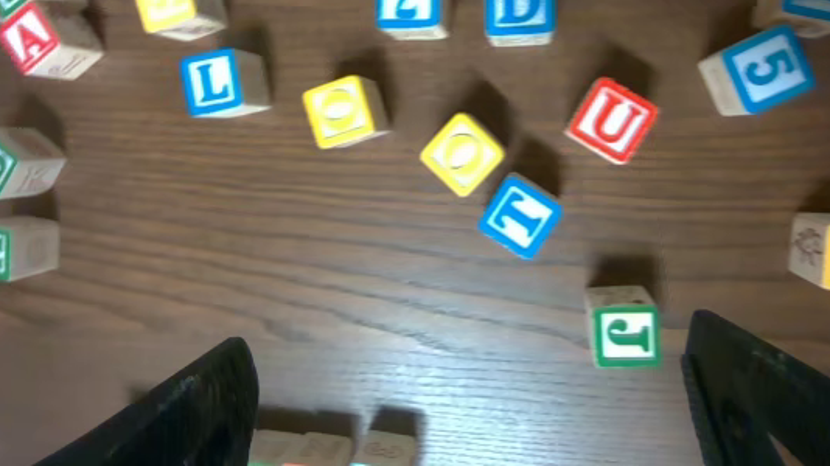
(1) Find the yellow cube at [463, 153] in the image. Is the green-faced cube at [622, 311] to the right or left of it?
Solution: right
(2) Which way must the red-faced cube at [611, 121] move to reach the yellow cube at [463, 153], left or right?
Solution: left
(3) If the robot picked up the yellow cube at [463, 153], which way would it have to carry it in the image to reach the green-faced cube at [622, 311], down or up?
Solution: down
